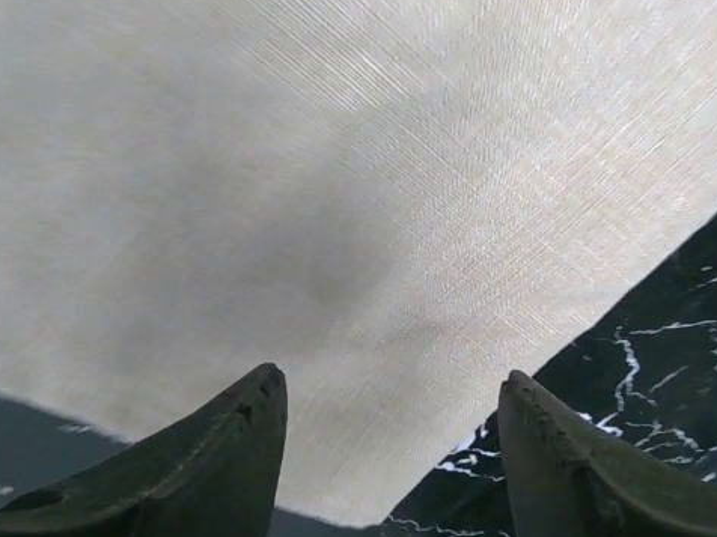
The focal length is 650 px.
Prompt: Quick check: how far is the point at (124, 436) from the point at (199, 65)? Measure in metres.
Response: Approximately 0.113 m

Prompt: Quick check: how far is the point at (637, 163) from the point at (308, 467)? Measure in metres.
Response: Approximately 0.143 m

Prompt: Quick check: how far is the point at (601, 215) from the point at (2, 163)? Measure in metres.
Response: Approximately 0.150 m

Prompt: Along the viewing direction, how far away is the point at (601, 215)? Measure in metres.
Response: Approximately 0.184 m

